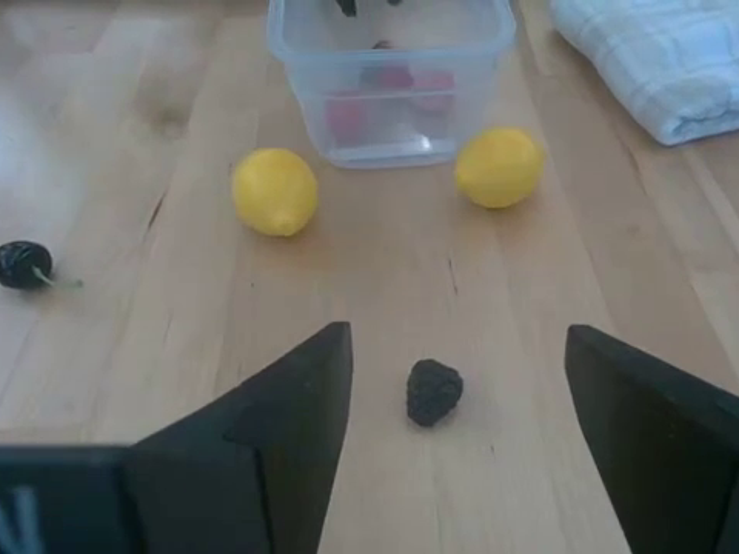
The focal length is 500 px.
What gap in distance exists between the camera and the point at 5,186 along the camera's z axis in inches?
12.55

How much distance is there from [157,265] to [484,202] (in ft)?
0.579

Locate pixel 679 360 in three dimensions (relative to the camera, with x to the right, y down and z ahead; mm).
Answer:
(142, 38, 218)

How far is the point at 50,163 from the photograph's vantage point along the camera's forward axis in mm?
329

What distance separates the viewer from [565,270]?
253 millimetres

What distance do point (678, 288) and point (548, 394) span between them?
0.308 ft

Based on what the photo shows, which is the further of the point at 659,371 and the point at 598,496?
the point at 598,496

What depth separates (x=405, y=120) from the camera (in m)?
0.271

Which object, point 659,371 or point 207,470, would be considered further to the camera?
point 659,371

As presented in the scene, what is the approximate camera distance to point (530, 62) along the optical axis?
1.208 ft

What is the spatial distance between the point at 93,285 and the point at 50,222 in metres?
0.060

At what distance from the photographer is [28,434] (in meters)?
0.222

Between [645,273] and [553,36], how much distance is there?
0.237 metres

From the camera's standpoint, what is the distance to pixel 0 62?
408 mm

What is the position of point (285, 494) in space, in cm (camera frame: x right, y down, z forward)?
(-1.3, 3.3, 7.7)

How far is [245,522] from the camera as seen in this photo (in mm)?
65

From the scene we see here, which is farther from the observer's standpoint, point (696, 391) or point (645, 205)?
point (645, 205)

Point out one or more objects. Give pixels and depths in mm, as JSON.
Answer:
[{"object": "cloth", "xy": [716, 60], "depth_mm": 297}, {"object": "tupperware", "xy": [390, 70], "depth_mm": 240}, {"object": "dark berry", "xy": [434, 391], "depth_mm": 207}]
